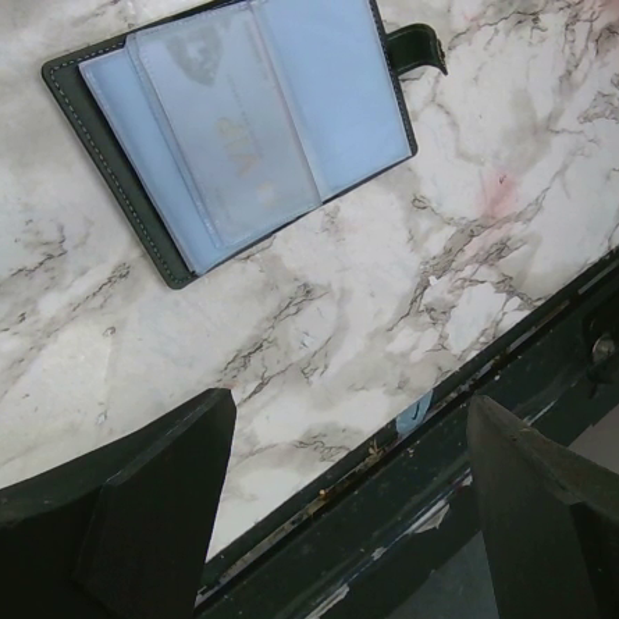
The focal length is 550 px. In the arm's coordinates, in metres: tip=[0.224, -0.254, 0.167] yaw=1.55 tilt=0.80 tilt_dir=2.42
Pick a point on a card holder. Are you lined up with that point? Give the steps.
Card holder: at (227, 117)
Where the gripper would land if lowered straight down: (187, 304)
Offset right in the picture ~ 0.022 m
Offset up in the picture ~ 0.086 m
Picture right, in the arm's axes = (cos(yaw), sin(yaw)) = (cos(1.55), sin(1.55)) = (0.021, 1.000)
Picture up, in the arm's axes = (-sin(yaw), cos(yaw)) = (-1.000, 0.021)
Move = offset right * picture right + offset up * picture up = 0.022 * (0.021, 1.000) + 0.086 * (-1.000, 0.021) = (-0.086, 0.024) m
New position = tip + move = (0.224, -0.254) + (-0.086, 0.024) = (0.138, -0.230) m
Length of the move = sqrt((-0.086)**2 + 0.024**2) = 0.089 m
Lined up (within 0.02 m)? 0.089 >= 0.02, so no
